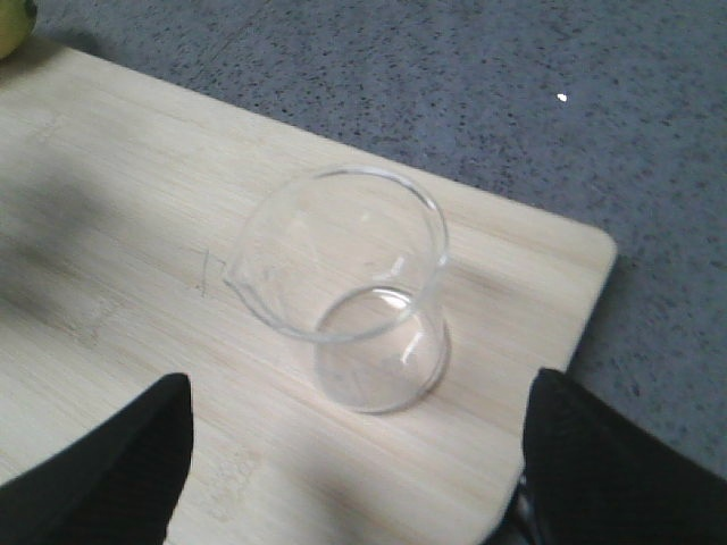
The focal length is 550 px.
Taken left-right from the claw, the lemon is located 16.8 centimeters to the left.
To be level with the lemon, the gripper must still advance 19.4 centimeters.
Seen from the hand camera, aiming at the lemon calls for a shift up.
